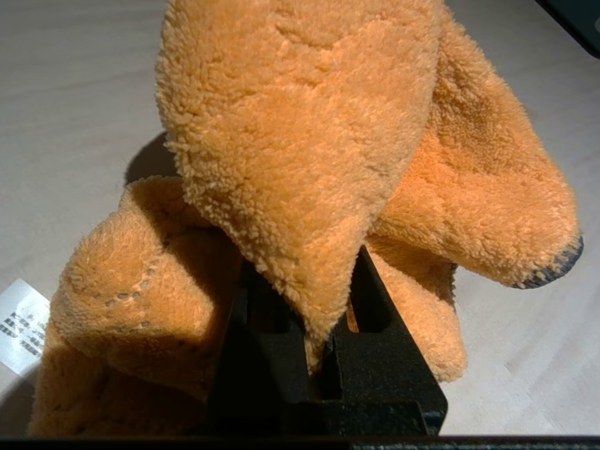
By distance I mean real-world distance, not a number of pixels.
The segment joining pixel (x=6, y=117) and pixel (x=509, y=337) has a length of 212 millimetres.
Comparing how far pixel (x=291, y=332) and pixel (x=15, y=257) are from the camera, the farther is pixel (x=15, y=257).
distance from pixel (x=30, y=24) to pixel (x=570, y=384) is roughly 268 millimetres
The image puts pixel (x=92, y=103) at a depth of 157 millimetres.
